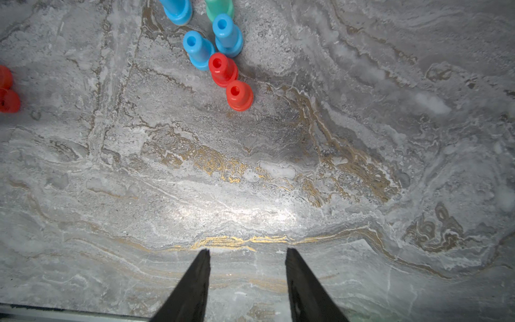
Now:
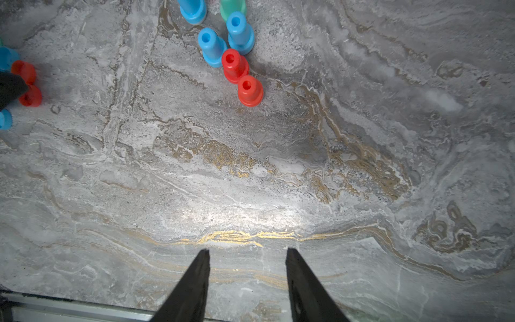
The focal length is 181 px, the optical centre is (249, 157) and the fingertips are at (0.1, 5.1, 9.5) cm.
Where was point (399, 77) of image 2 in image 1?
[389, 79]
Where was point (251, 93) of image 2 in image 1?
[240, 99]
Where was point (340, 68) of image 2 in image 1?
[331, 70]
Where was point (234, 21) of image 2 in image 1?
[220, 23]
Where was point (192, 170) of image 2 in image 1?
[182, 176]
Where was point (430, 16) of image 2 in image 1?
[420, 18]
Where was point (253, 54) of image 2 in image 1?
[242, 57]
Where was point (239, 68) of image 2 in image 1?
[227, 72]
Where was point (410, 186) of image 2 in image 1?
[399, 188]
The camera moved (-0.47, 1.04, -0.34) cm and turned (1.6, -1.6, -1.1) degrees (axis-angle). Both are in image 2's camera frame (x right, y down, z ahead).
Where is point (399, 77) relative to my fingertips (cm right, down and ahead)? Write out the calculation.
Same point in image 1: (389, 79)
Lens distortion: small
With the camera's turn undone = (389, 79) rotated by (-1.6, 1.6, 1.1) degrees = (397, 86)
Parallax in y = 86 - 77 = 9 px, too small to triangulate
Depth ≈ 17.3 cm
Right of the camera ≈ 14.4 cm
Down from the camera ≈ -7.2 cm
From the fingertips = (right, down, depth) - fingertips = (14.4, -7.2, 17.3) - (0.1, 5.1, 9.5) = (14.3, -12.3, 7.8) cm
Between the fingers? no
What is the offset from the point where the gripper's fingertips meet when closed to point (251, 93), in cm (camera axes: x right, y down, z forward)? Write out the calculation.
Same point in image 1: (240, 99)
Lens distortion: small
With the camera's turn undone = (240, 99) rotated by (-1.6, 1.6, 1.1) degrees = (246, 104)
Parallax in y = 104 - 93 = 11 px
Pixels from centre = 104 - 157 = -53 px
Depth = (focal length * move down - pixels from centre * move ahead) / parallax = (181 * 1.04 - (-53) * (-0.34)) / 11 = (188.24 - 18.02) / 11 = 170.22 / 11 = 15.5 cm
Right of the camera ≈ 0.2 cm
Down from the camera ≈ -5.1 cm
From the fingertips = (right, down, depth) - fingertips = (0.2, -5.1, 15.5) - (0.1, 5.1, 9.5) = (0.1, -10.2, 6.0) cm
Between the fingers? no
